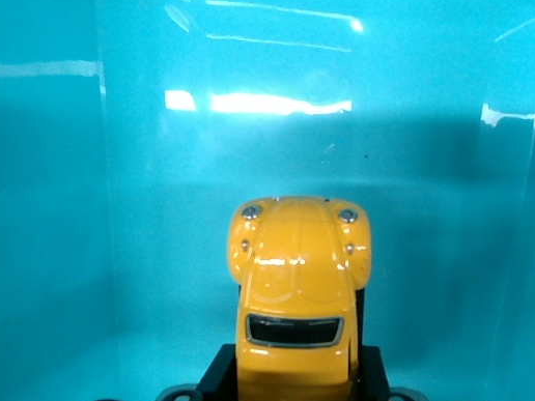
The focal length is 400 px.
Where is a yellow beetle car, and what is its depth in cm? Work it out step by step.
Position in the image: (299, 256)
Edges: (236, 333), (360, 333)
Size in pixels = 360 - 236 = 124 px
Actual size ≈ 4.0 cm
Distance = focal length × actual size / size in pixels = 400 × 4.0 / 124 = 12.9 cm
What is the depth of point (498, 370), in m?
0.234
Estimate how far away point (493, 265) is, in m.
0.221
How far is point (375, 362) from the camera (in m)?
0.145
